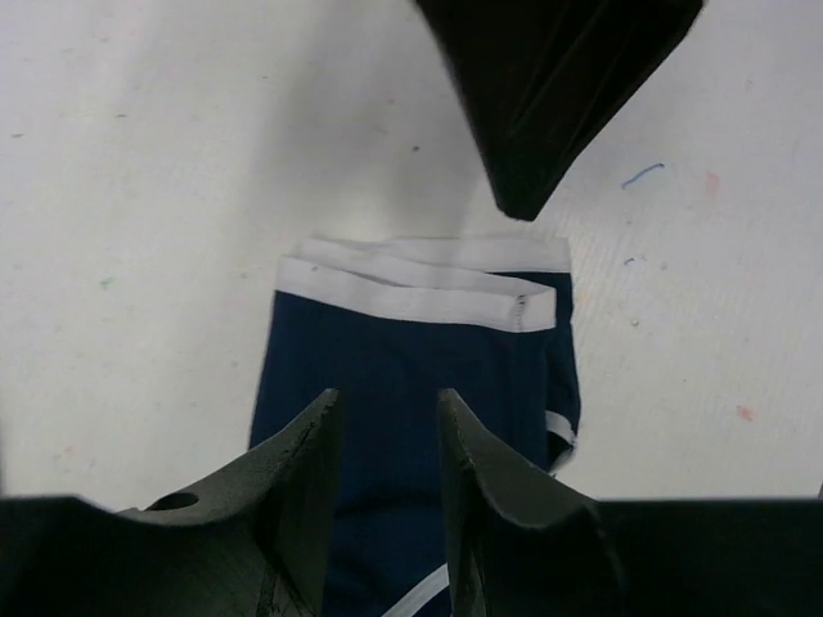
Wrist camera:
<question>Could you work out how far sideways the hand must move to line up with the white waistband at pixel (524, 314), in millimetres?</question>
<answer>Right by 61 millimetres.</answer>
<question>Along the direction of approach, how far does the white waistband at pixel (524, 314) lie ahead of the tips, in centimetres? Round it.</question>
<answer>About 8 centimetres.</answer>
